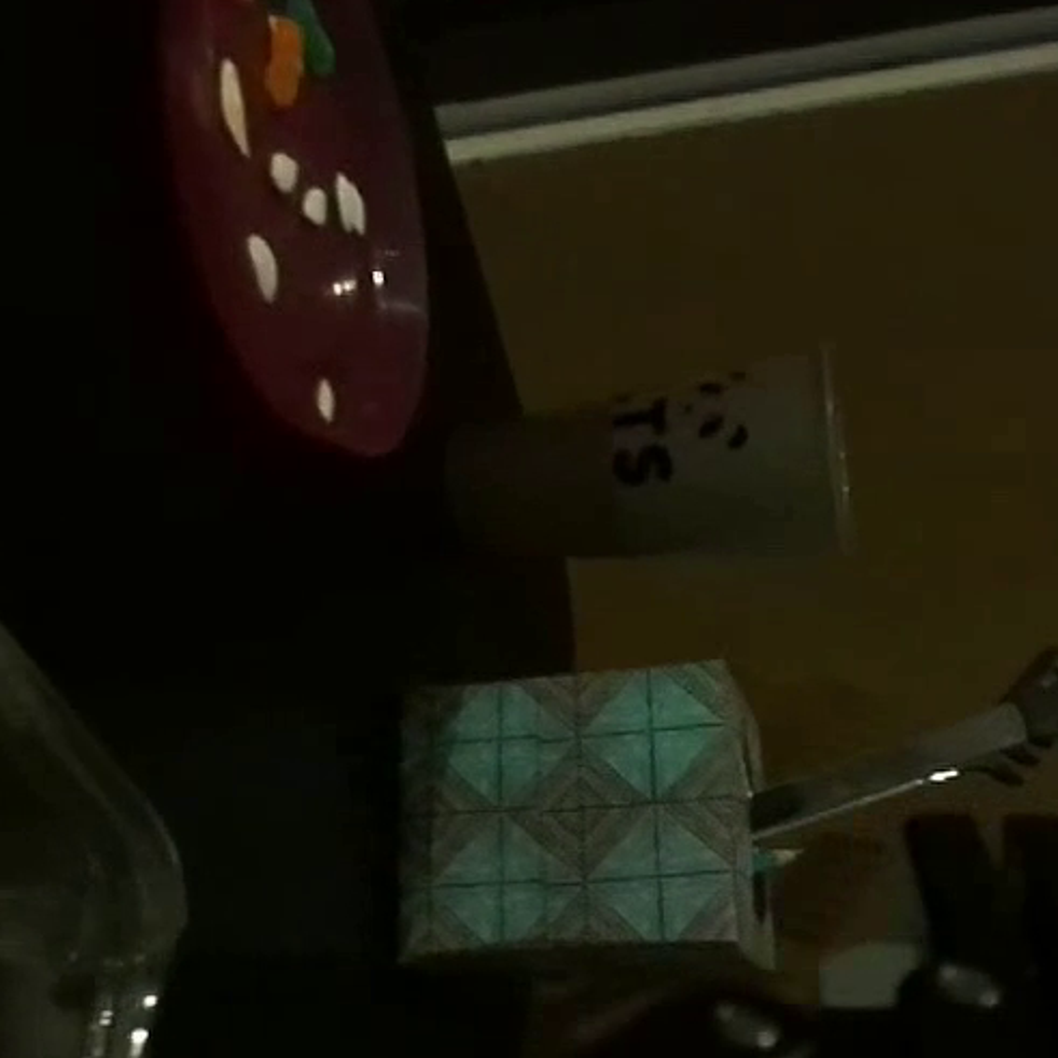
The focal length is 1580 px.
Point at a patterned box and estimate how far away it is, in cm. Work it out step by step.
Pixel: (580, 774)
Endpoints: (404, 814), (746, 814)
Apparent span = 746 - 404 = 342 px
Physical span ≈ 13.0 cm
Depth = focal length · physical span / apparent span = 1580 · 13.0 / 342 = 60.1 cm
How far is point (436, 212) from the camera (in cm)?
70.6
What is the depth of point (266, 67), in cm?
51.0
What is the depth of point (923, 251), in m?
1.093
